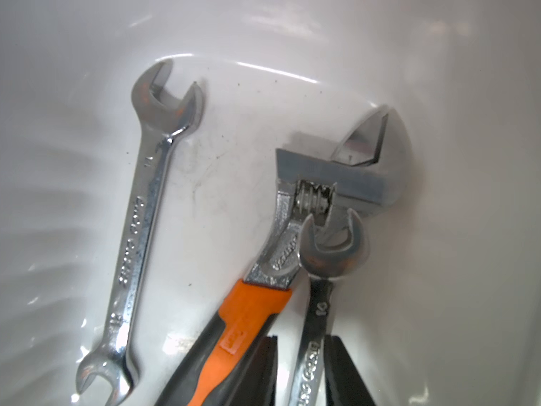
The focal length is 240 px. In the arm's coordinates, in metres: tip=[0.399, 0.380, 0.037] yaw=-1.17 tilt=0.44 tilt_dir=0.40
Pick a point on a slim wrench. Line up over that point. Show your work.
Slim wrench: at (316, 306)
Where the gripper would land: (297, 326)
Offset right in the picture ≈ 0.009 m
Offset up in the picture ≈ 0.010 m
Picture right, in the arm's axes = (cos(yaw), sin(yaw)) = (cos(-1.17), sin(-1.17)) = (0.390, -0.921)
Picture up, in the arm's axes = (-sin(yaw), cos(yaw)) = (0.921, 0.390)
Move = offset right × picture right + offset up × picture up = 0.009 × (0.390, -0.921) + 0.010 × (0.921, 0.390) = (0.013, -0.004) m
New position = tip + move = (0.399, 0.380) + (0.013, -0.004) = (0.412, 0.376) m
Length of the move = √(0.013² + (-0.004)²) = 0.014 m
Lined up already (within 0.02 m)? 0.014 < 0.02, so yes
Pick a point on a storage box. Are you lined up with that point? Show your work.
Storage box: at (269, 71)
Where the gripper would land: (297, 326)
Offset right in the picture ≈ -0.013 m
Offset up in the picture ≈ 0.108 m
Picture right, in the arm's axes = (cos(yaw), sin(yaw)) = (cos(-1.17), sin(-1.17)) = (0.390, -0.921)
Picture up, in the arm's axes = (-sin(yaw), cos(yaw)) = (0.921, 0.390)
Move = offset right × picture right + offset up × picture up = -0.013 × (0.390, -0.921) + 0.108 × (0.921, 0.390) = (0.094, 0.054) m
New position = tip + move = (0.399, 0.380) + (0.094, 0.054) = (0.493, 0.434) m
Length of the move = √(0.094² + 0.054²) = 0.108 m
Lined up (within 0.02 m)? 0.108 ≥ 0.02, so no
